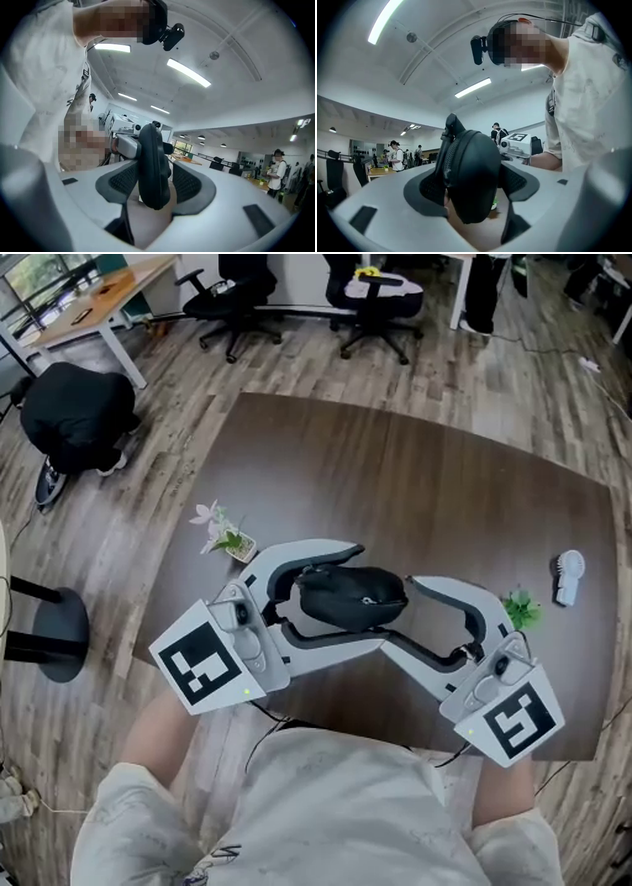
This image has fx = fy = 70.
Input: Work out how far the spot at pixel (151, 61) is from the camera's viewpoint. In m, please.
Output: 2.25 m
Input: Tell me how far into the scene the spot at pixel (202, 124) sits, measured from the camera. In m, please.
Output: 2.81 m
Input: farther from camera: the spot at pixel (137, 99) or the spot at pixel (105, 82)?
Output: The spot at pixel (137, 99)
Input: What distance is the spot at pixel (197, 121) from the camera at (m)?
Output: 3.17 m
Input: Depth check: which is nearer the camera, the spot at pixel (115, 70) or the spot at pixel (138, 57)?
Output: The spot at pixel (138, 57)
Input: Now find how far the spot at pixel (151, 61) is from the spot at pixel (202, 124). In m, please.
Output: 3.16 m
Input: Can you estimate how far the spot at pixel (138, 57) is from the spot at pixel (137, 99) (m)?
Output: 3.44 m
